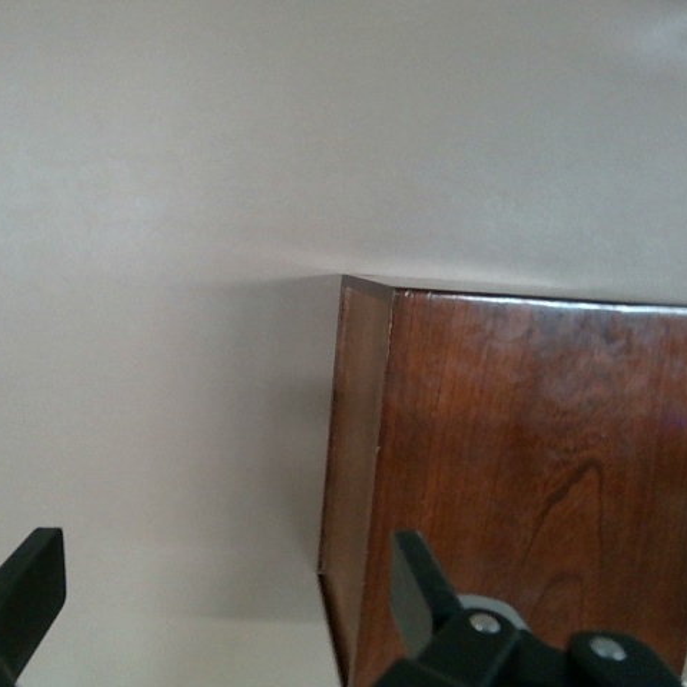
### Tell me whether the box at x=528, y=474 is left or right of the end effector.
Right!

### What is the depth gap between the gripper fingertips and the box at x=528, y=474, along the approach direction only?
That'd be 23.2 centimeters.

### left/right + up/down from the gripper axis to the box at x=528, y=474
The gripper should go 20.3 centimeters right and 4.8 centimeters down.

